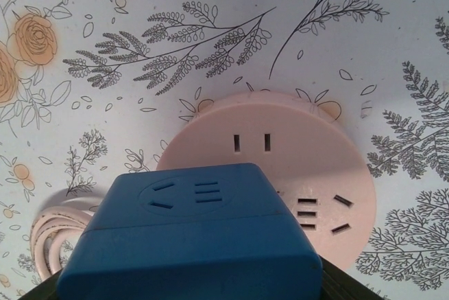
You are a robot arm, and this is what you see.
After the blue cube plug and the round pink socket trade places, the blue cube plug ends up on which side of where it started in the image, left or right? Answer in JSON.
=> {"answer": "right"}
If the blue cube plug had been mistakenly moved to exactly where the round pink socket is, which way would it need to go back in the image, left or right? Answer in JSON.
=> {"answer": "left"}
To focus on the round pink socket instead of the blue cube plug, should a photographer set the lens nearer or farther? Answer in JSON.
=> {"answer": "farther"}
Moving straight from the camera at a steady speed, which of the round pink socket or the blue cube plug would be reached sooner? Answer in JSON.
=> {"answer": "the blue cube plug"}
